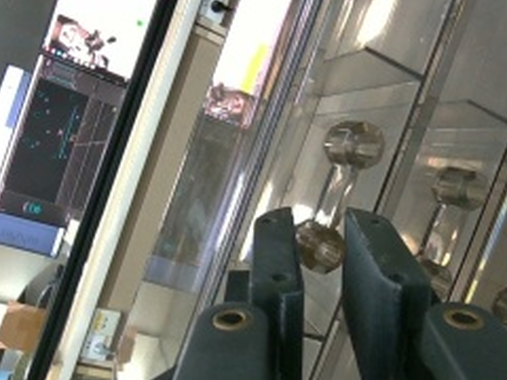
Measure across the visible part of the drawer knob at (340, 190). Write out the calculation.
Real size: about 3.3 cm
Opposite edges: (315, 271), (362, 120)
Size in the image = sqrt((362 - 315)^2 + (271 - 120)^2) = 158 px
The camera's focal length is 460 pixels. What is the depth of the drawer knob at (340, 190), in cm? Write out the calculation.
Distance from the camera = focal length * real size / size in the image = 460 * 3.3 / 158 = 9.6 cm
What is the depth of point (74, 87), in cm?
159.6
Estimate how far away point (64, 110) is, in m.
1.577
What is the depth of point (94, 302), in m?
1.193
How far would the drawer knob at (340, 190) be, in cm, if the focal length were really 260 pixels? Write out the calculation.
Distance from the camera = focal length * real size / size in the image = 260 * 3.3 / 158 = 5.4 cm
